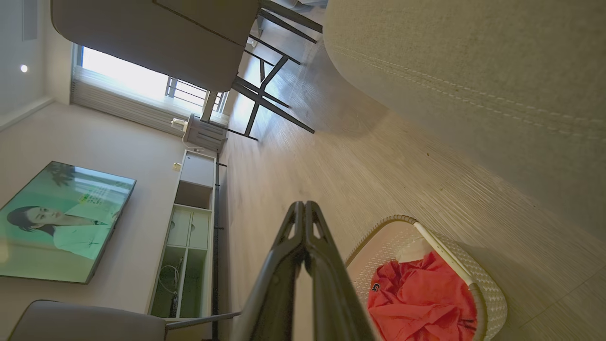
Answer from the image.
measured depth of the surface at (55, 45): 2657mm
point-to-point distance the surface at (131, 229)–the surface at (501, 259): 2503mm
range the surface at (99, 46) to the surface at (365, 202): 938mm
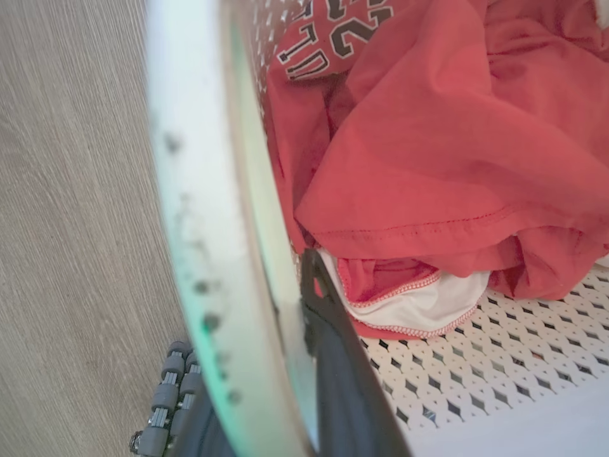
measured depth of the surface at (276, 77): 142mm
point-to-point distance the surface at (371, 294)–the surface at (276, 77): 118mm
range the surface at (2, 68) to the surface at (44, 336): 307mm
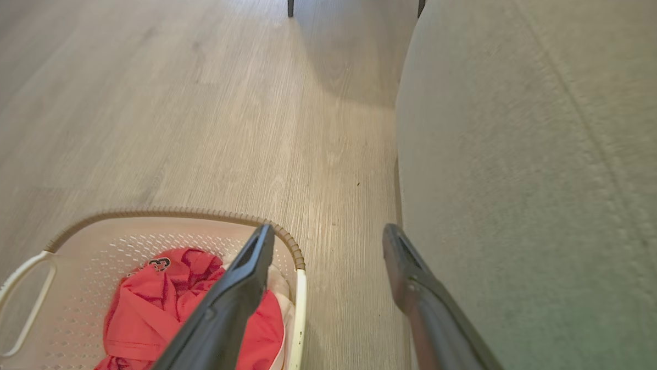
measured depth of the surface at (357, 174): 518mm
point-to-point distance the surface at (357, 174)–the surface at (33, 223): 607mm
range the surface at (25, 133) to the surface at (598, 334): 976mm
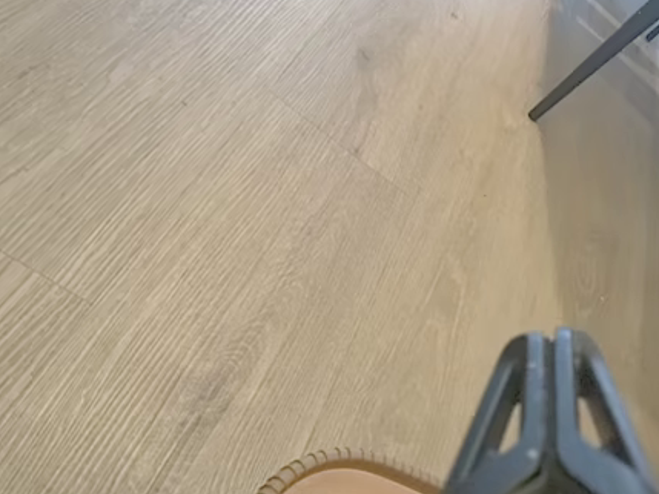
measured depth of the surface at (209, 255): 690mm
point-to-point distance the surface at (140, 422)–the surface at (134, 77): 327mm
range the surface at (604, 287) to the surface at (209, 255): 521mm
